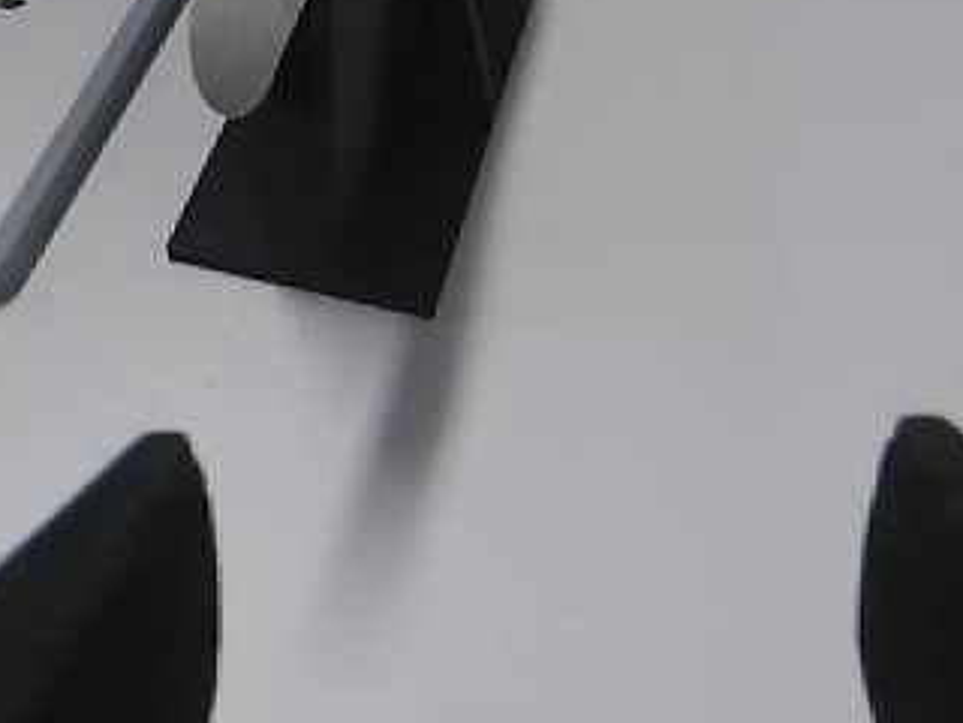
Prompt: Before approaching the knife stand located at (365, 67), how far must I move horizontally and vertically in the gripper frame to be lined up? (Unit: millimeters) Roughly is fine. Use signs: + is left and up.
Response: (+43, -46)

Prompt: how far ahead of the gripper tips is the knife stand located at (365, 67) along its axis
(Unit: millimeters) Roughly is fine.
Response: 269

